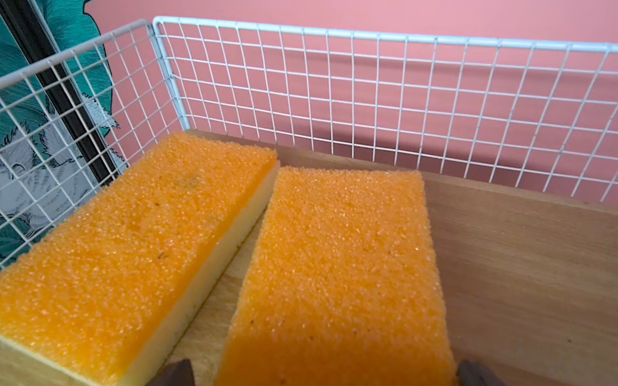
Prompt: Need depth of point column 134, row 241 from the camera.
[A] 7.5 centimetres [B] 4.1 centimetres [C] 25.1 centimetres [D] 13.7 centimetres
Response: [D]

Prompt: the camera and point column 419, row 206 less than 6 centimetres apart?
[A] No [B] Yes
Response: [A]

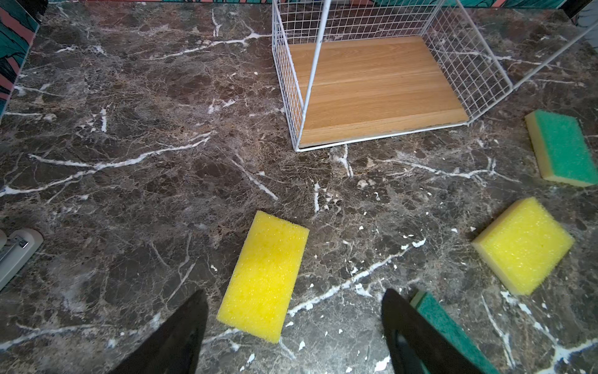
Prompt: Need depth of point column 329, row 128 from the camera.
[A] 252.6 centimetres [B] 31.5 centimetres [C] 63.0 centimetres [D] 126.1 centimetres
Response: [B]

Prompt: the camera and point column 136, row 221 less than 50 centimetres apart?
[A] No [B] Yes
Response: [B]

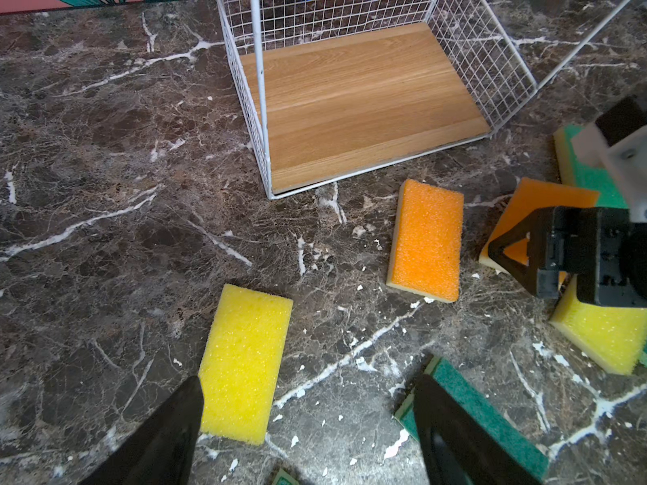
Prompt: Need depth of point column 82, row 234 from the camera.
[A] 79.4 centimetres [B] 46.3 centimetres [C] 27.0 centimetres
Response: [C]

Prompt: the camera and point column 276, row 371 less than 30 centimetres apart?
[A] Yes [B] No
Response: [A]

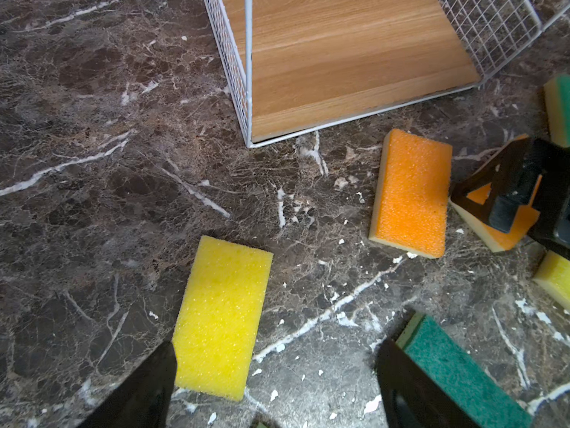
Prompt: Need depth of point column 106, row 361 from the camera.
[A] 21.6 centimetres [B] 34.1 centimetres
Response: [A]

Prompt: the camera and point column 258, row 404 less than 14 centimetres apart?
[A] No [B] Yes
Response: [A]

